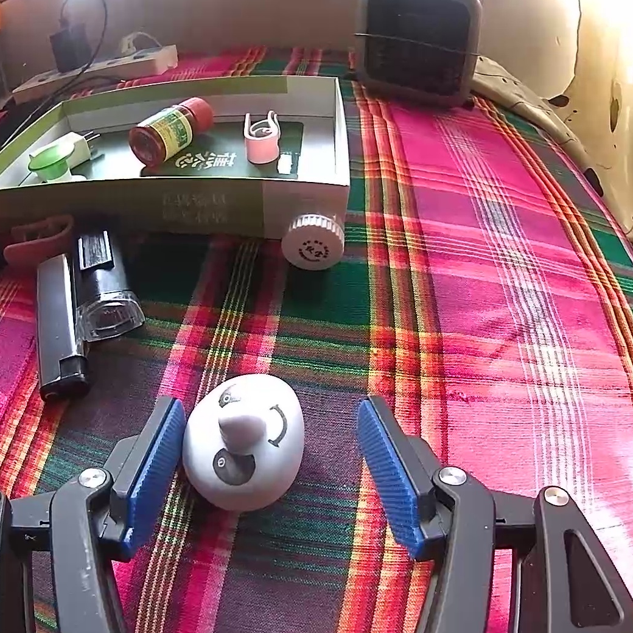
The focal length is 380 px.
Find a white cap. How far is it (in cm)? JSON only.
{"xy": [312, 242], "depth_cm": 15.5}
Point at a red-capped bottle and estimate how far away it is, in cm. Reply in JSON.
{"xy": [170, 129], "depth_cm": 21.1}
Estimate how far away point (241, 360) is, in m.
0.14
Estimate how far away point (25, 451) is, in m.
0.12
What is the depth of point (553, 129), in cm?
29.5
